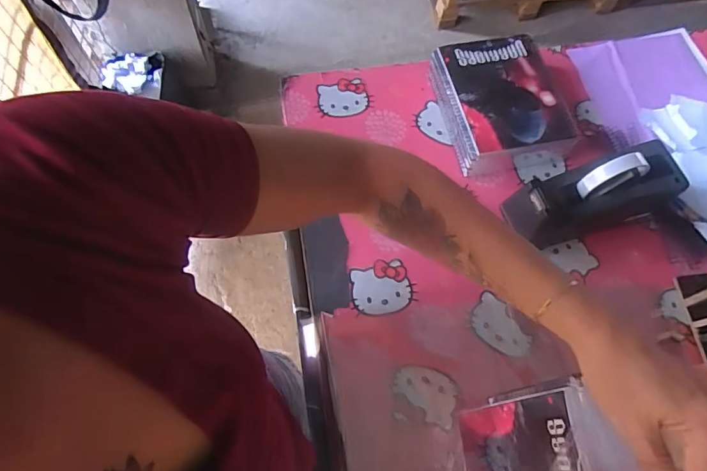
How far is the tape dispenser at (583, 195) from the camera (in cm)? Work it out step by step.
Opposite edges: (510, 224), (678, 165)
True size ≈ 23.2 cm
Size in the image = √((678 - 510)² + (224 - 165)²) = 178 px
Focal length ≈ 470 px
Depth = focal length × true size / size in the image = 470 × 23.2 / 178 = 61.3 cm
